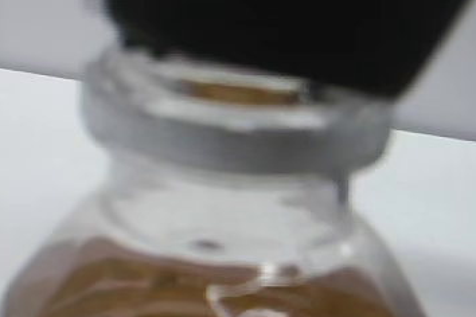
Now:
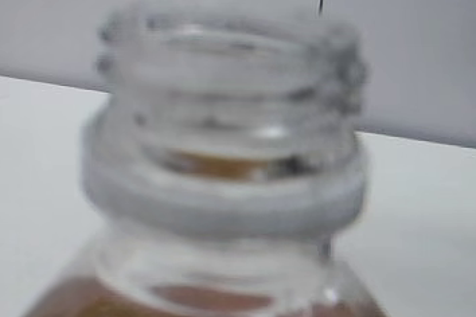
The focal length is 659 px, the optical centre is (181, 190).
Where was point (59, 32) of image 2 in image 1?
[63, 26]
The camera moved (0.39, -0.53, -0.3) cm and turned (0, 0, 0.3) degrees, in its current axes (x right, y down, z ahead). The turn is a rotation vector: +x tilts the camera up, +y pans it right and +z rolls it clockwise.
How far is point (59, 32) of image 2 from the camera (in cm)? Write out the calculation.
Same point in image 1: (63, 26)
Lens distortion: small
Without the rotation = (63, 26) rotated by (0, 0, -0.3) degrees = (62, 27)
Parallax in y = 27 - 32 = -5 px, too small to triangulate
Depth ≈ 64.7 cm
